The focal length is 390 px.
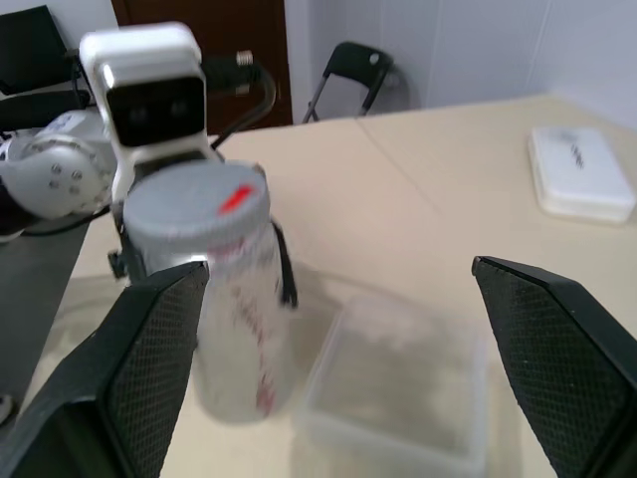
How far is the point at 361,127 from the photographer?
0.66 m

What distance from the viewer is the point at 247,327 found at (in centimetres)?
16.6

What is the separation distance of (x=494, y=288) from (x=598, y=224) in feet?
1.42

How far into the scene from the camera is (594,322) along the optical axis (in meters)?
0.07

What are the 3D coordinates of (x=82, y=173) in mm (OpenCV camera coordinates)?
(-151, -40, 255)

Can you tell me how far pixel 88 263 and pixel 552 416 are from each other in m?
0.43

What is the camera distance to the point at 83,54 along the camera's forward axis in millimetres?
161

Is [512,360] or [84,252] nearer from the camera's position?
[512,360]

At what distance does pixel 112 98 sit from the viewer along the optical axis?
0.16 m

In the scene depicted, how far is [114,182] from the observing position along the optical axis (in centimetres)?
20.6

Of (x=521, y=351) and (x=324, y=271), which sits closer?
(x=521, y=351)

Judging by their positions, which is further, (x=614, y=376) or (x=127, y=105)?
(x=127, y=105)

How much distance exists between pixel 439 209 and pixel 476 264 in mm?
374

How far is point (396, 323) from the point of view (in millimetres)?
324

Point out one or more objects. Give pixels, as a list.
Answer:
- clear box (398,384)

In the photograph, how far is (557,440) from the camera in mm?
70

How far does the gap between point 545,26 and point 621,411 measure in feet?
2.98

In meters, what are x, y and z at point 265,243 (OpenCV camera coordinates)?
(-0.019, 0.003, 0.156)
